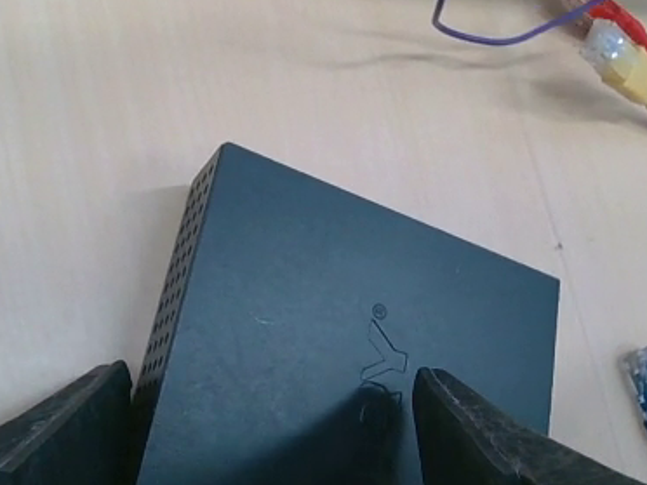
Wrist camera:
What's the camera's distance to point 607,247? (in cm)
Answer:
Approx. 23.4 centimeters.
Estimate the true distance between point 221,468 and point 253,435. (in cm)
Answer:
Approx. 0.9 centimeters.
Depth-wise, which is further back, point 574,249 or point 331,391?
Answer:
Point 574,249.
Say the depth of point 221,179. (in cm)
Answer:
Approx. 14.2 centimeters.
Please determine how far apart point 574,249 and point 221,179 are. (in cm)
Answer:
Approx. 13.4 centimeters.
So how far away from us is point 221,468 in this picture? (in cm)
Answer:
Approx. 12.5 centimeters.
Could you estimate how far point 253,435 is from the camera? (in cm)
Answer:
Approx. 12.9 centimeters.
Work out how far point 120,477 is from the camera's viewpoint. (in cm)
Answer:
Approx. 12.7 centimeters.
